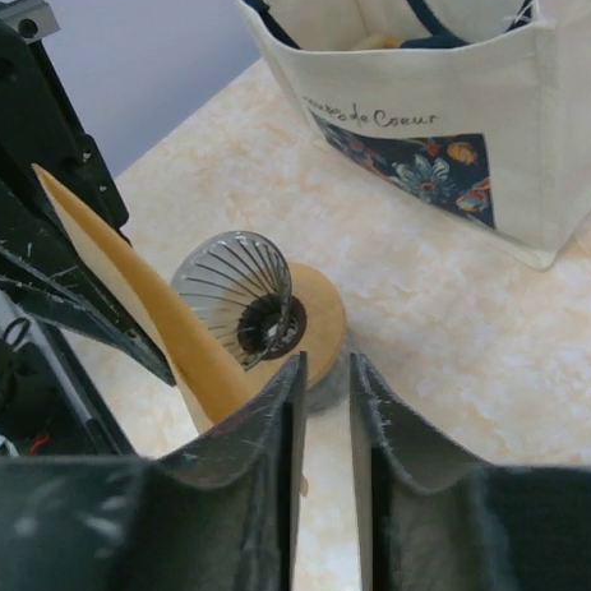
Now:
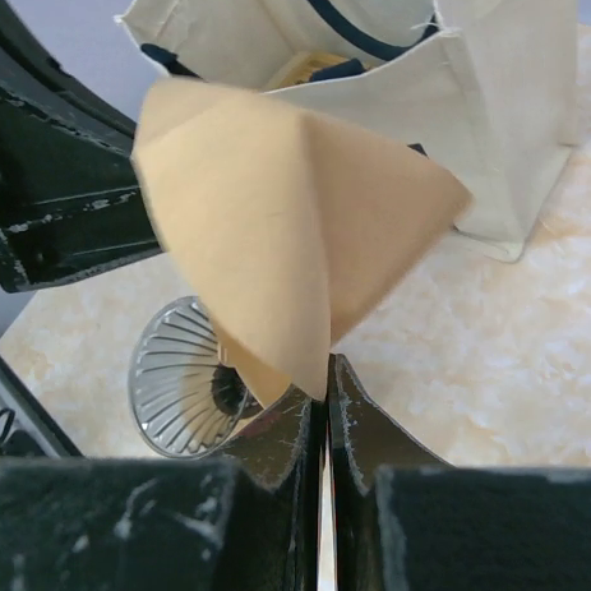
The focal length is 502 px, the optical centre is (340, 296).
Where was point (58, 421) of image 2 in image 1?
[70, 341]
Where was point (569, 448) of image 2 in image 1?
[566, 452]
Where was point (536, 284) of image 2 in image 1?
[561, 294]
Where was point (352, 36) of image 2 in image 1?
[432, 26]
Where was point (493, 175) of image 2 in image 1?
[546, 178]
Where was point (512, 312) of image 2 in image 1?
[533, 316]
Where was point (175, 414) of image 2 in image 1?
hidden
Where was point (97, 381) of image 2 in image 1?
hidden
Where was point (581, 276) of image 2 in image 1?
out of view
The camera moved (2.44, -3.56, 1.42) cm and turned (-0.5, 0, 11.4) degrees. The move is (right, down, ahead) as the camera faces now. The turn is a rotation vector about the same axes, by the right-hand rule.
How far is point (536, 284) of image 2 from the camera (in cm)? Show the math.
Same point in image 1: (561, 294)
Lens distortion: small
With the camera's turn undone = (561, 294) rotated by (0.5, 0, -11.4) degrees = (556, 246)
Shift in y = 246 − 284 = -38 px
Pixels from centre = 246 − 296 = -50 px
Depth = (focal length × move down − pixels from centre × move ahead) / shift = (502 × (-3.56) − (-50) × 1.42) / (-38) = (-1787.12 − (-71)) / (-38) = -1716.12 / (-38) = 45.2 cm
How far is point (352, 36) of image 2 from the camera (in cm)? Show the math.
Same point in image 1: (432, 26)
Lens distortion: small
With the camera's turn undone = (432, 26) rotated by (0.5, 0, -11.4) degrees = (377, 7)
Shift in y = 7 − 36 = -29 px
Pixels from centre = 7 − 296 = -289 px
Depth = (focal length × move down − pixels from centre × move ahead) / shift = (502 × (-3.56) − (-289) × 1.42) / (-29) = (-1787.12 − (-410.38)) / (-29) = -1376.74 / (-29) = 47.5 cm
